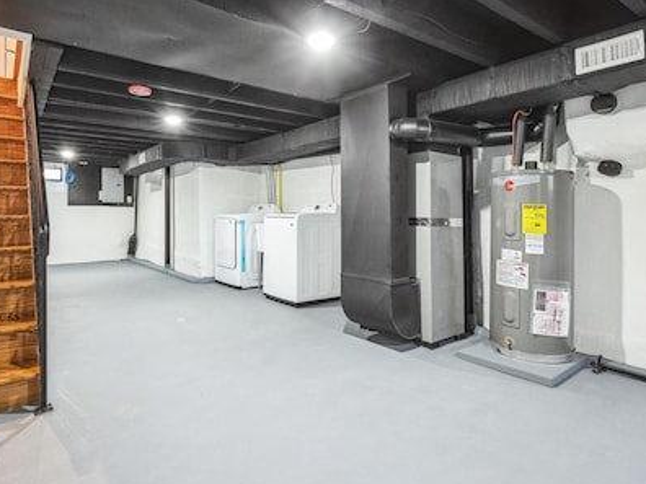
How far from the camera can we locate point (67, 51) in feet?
8.12

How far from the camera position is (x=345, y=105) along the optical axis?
3.25 metres

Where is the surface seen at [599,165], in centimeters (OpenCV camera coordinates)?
(181, -51, 272)

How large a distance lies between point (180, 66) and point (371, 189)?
5.10 feet

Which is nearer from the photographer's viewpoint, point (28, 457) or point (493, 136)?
point (28, 457)

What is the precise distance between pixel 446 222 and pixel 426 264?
0.37m

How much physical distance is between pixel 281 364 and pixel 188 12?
2136 mm

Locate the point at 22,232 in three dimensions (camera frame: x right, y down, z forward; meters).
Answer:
(-1.98, -0.07, 2.70)

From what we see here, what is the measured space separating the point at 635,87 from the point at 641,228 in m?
0.86

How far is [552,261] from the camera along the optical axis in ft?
8.74

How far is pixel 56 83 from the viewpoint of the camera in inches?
123

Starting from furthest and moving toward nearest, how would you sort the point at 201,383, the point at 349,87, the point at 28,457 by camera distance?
1. the point at 349,87
2. the point at 201,383
3. the point at 28,457

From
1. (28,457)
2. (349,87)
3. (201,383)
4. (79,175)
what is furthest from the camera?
(79,175)

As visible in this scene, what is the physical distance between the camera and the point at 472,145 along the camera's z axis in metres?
3.35

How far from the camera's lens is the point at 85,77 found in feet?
10.0

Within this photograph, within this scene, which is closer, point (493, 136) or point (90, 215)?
point (493, 136)

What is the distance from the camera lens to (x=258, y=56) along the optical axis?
229 centimetres

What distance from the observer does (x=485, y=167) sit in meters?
3.44

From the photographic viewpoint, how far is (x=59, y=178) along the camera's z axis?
791 centimetres

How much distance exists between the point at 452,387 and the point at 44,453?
6.68 feet

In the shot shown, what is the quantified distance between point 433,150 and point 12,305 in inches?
116

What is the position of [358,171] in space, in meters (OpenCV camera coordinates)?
(0.27, -0.56, 3.20)

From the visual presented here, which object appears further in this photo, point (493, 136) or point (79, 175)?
point (79, 175)
